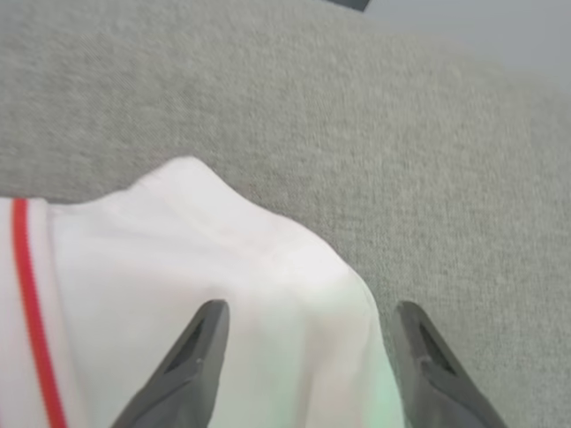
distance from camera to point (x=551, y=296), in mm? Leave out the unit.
188
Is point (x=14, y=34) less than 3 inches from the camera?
no
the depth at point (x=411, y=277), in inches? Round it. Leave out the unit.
8
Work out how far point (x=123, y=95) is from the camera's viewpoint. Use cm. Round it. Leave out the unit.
19
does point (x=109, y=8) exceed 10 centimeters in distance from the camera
yes
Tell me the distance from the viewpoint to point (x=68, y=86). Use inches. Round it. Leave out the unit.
7
